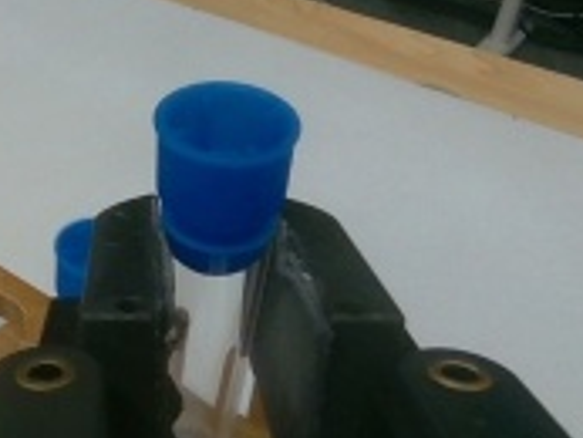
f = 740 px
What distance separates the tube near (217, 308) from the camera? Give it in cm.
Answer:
Close to 8.6 cm.
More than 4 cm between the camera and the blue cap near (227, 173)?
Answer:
Yep
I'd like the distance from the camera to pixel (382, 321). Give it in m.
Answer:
About 0.075 m from the camera.
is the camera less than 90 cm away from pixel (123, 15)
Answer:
Yep
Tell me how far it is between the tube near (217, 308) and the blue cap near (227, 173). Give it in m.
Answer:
My estimate is 0.023 m.
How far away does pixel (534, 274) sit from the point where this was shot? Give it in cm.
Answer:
Maybe 32.1 cm.
